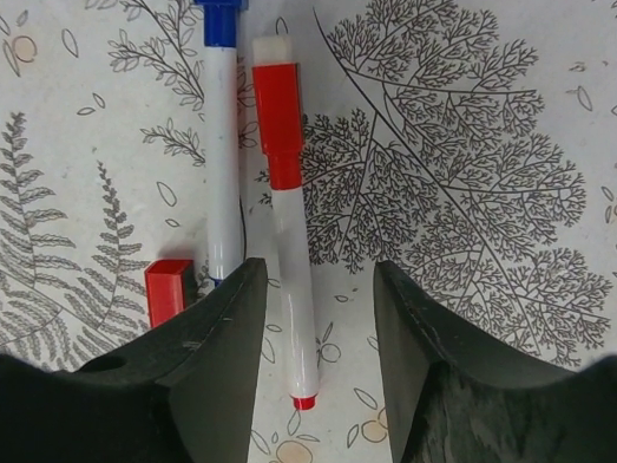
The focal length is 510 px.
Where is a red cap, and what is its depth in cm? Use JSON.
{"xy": [277, 86], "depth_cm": 13.5}
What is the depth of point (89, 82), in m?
0.150
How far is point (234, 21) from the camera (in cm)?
13.7
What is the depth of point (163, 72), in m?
0.149
